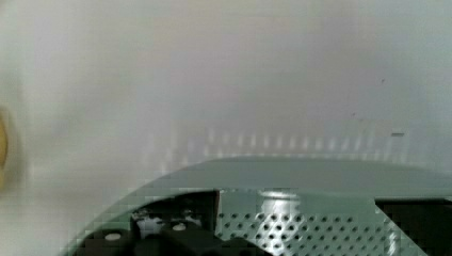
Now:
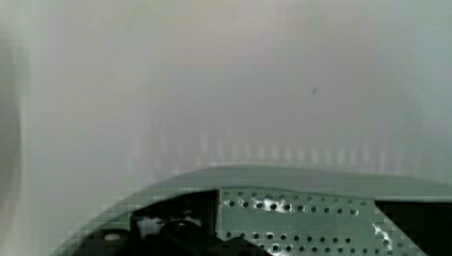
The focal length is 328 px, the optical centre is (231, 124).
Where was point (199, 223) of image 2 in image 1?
on the gripper
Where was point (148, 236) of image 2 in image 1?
on the gripper
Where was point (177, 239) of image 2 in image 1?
on the gripper
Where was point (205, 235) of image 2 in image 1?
on the gripper
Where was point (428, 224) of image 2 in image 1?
on the gripper
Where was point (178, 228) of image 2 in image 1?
on the gripper
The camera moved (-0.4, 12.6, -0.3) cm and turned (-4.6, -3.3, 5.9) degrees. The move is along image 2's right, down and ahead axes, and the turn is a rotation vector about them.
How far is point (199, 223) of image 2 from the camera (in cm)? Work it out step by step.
Match in image 1: it moves with the camera, so can't triangulate
Depth ≈ 11.0 cm
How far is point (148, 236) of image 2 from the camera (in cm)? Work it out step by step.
Match in image 1: it moves with the camera, so can't triangulate
Depth ≈ 10.5 cm
